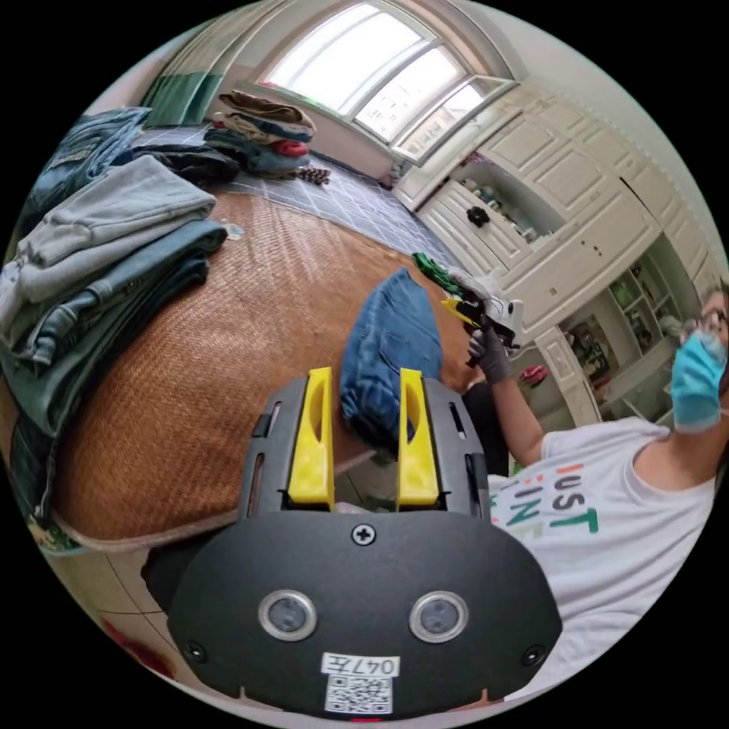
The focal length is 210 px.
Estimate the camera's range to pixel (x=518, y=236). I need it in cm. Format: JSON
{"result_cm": 152.6}
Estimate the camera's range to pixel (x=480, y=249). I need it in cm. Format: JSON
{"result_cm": 182.9}
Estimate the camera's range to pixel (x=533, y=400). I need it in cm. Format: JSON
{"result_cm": 222.0}
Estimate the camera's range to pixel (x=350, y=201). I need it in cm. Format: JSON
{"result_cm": 123.9}
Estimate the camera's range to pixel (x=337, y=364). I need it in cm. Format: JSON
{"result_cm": 39.8}
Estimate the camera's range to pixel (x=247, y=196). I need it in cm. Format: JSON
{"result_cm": 50.9}
